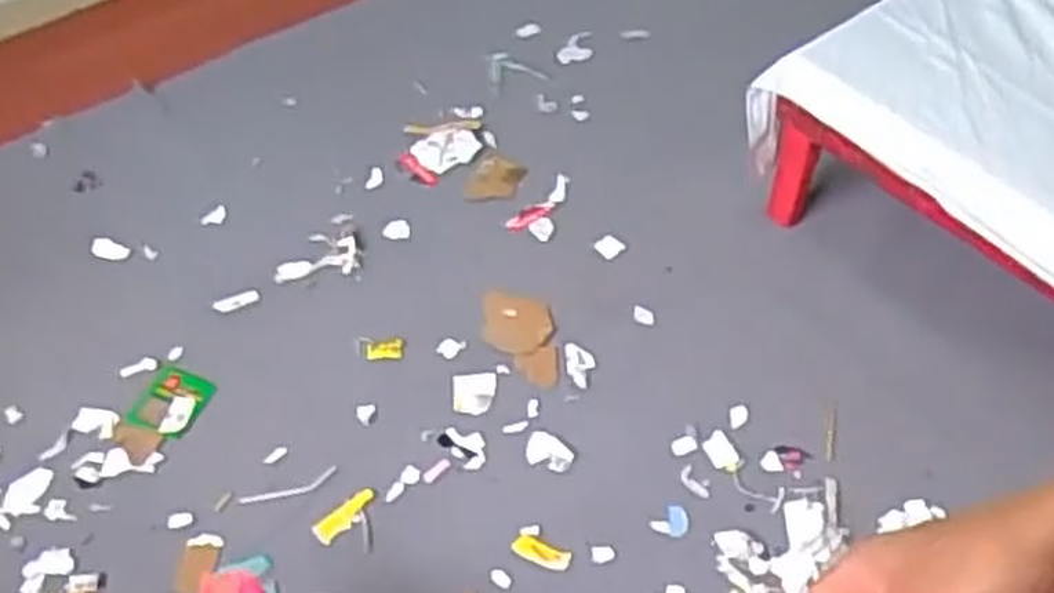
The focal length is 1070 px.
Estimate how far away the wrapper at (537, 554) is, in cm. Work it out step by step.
Edge pixels: (514, 540), (569, 566)
Real span ≈ 8.6 cm
Span in pixels = √((569 − 514)² + (566 − 540)²) = 61 px
Depth = focal length × real span ÷ span in pixels = 1070 × 8.6 ÷ 61 = 150.9 cm
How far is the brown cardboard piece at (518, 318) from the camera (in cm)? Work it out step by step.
Edge pixels: (482, 322), (554, 322)
Real span ≈ 12.1 cm
Span in pixels = 554 − 482 = 72 px
Depth = focal length × real span ÷ span in pixels = 1070 × 12.1 ÷ 72 = 179.8 cm
